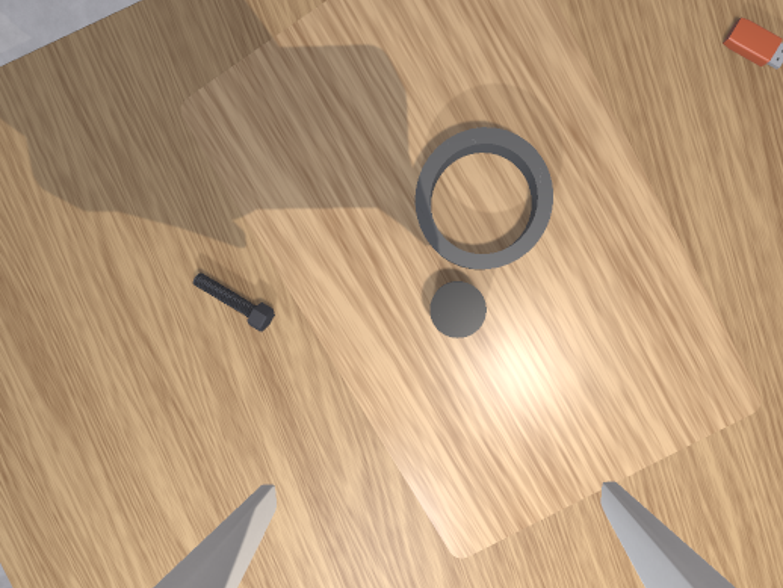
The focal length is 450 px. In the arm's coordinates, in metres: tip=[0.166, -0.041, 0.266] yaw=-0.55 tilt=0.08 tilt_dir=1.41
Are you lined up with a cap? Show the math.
Cap: pixel (458, 309)
Going straight down, the gripper lands at: (444, 351)
Offset right in the image ≈ 0.011 m
Offset up in the image ≈ 0.036 m
Image right, in the arm's axes = (cos(yaw), sin(yaw)) = (cos(-0.55), sin(-0.55)) = (0.853, -0.523)
Image up, in the arm's axes = (-sin(yaw), cos(yaw)) = (0.523, 0.853)
Move = offset right · image right + offset up · image up = 0.011 · (0.853, -0.523) + 0.036 · (0.523, 0.853) = (0.028, 0.025) m
Target = tip + move = (0.166, -0.041) + (0.028, 0.025) = (0.194, -0.016) m
Length of the move = √(0.028² + 0.025²) = 0.038 m
Lined up (within 0.02 m)? 0.038 ≥ 0.02, so no
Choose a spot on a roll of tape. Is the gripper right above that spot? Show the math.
Roll of tape: pixel (505, 150)
Going straight down, the gripper lands at: (444, 351)
Offset right in the image ≈ 0.046 m
Offset up in the image ≈ 0.147 m
Image right, in the arm's axes = (cos(yaw), sin(yaw)) = (cos(-0.55), sin(-0.55)) = (0.853, -0.523)
Image up, in the arm's axes = (-sin(yaw), cos(yaw)) = (0.523, 0.853)
Move = offset right · image right + offset up · image up = 0.046 · (0.853, -0.523) + 0.147 · (0.523, 0.853) = (0.116, 0.101) m
Target = tip + move = (0.166, -0.041) + (0.116, 0.101) = (0.282, 0.060) m
Length of the move = √(0.116² + 0.101²) = 0.154 m
Lined up (within 0.02 m)? 0.154 ≥ 0.02, so no
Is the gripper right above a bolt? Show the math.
Bolt: pixel (238, 303)
Going straight down, the gripper lands at: (444, 351)
Offset right in the image ≈ -0.159 m
Offset up in the image ≈ 0.043 m
Image right, in the arm's axes = (cos(yaw), sin(yaw)) = (cos(-0.55), sin(-0.55)) = (0.853, -0.523)
Image up, in the arm's axes = (-sin(yaw), cos(yaw)) = (0.523, 0.853)
Move = offset right · image right + offset up · image up = -0.159 · (0.853, -0.523) + 0.043 · (0.523, 0.853) = (-0.113, 0.120) m
Target = tip + move = (0.166, -0.041) + (-0.113, 0.120) = (0.053, 0.079) m
Length of the move = √((-0.113)² + 0.120²) = 0.165 m
Lined up (within 0.02 m)? 0.165 ≥ 0.02, so no
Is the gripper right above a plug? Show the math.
Plug: pixel (756, 44)
Going straight down, the gripper lands at: (444, 351)
Offset right in the image ≈ 0.218 m
Offset up in the image ≈ 0.212 m
Image right, in the arm's axes = (cos(yaw), sin(yaw)) = (cos(-0.55), sin(-0.55)) = (0.853, -0.523)
Image up, in the arm's axes = (-sin(yaw), cos(yaw)) = (0.523, 0.853)
Move = offset right · image right + offset up · image up = 0.218 · (0.853, -0.523) + 0.212 · (0.523, 0.853) = (0.297, 0.067) m
Target = tip + move = (0.166, -0.041) + (0.297, 0.067) = (0.463, 0.026) m
Length of the move = √(0.297² + 0.067²) = 0.304 m
Lined up (within 0.02 m)? 0.304 ≥ 0.02, so no
